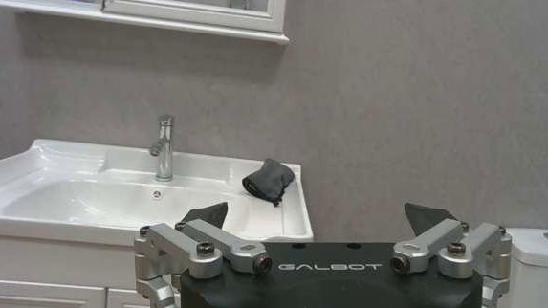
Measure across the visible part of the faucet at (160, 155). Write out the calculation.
True span ≈ 18.5 cm
Edge pixels: (160, 181), (162, 115)
Apparent span = √((162 − 160)² + (181 − 115)²) = 66 px
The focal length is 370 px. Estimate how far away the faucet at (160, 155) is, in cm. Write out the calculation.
Distance from the camera = focal length × true span ÷ apparent span = 370 × 18.5 ÷ 66 = 103.7 cm
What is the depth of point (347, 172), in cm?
110.8
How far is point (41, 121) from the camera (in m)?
1.077
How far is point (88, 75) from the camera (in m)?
1.056
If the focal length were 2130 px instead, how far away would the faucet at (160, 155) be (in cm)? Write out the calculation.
Distance from the camera = focal length × true span ÷ apparent span = 2130 × 18.5 ÷ 66 = 597.0 cm
